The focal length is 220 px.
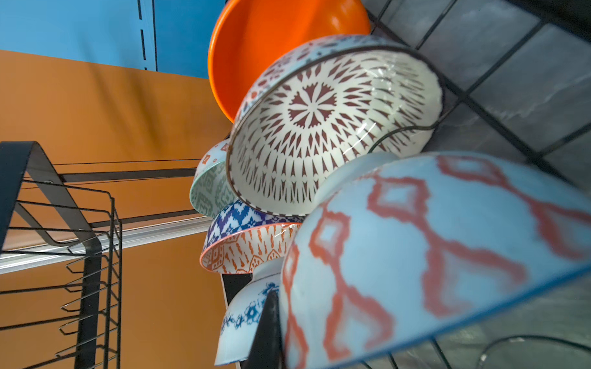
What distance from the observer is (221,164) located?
0.19m

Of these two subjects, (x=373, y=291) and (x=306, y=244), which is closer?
(x=373, y=291)

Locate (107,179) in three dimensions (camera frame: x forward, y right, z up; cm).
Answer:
(22.1, -19.8, 0.5)

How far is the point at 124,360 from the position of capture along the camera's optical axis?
577 mm

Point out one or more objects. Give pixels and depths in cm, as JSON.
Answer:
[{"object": "orange-white diamond bowl", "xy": [438, 258], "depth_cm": 4.8}]

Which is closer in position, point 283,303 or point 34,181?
point 283,303

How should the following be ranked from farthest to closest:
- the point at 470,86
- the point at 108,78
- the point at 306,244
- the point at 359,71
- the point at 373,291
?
the point at 108,78, the point at 359,71, the point at 470,86, the point at 306,244, the point at 373,291

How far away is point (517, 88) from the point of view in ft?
0.29

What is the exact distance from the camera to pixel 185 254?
742mm

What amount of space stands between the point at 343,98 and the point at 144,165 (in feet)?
1.36

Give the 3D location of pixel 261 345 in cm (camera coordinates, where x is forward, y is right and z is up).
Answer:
(6.6, -1.0, -4.5)

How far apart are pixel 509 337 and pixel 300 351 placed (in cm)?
10.8

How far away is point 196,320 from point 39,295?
407mm

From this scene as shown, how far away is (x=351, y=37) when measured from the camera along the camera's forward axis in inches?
3.16

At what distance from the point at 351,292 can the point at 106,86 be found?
33.3 centimetres

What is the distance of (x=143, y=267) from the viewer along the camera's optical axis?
2.215ft

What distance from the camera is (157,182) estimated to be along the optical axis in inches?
18.63

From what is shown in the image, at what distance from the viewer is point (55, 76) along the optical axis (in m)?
0.22
